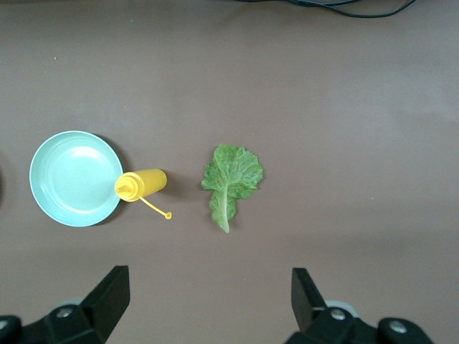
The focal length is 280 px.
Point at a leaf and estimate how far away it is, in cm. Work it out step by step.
Location: (233, 173)
Edge pixels: (210, 209), (248, 150)
Size in the image = √((248 - 210)² + (209 - 150)²) = 70 px
Physical size ≈ 14.1 cm
Depth = focal length × physical size / size in the image = 280 × 14.1 / 70 = 56.4 cm
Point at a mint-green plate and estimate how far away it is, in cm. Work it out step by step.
Location: (75, 168)
Edge pixels: (70, 225), (80, 131)
Size in the image = √((80 - 70)² + (225 - 131)²) = 95 px
Physical size ≈ 19.9 cm
Depth = focal length × physical size / size in the image = 280 × 19.9 / 95 = 58.7 cm
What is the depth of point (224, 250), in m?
0.585
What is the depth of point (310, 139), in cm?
55.7
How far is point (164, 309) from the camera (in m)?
0.604
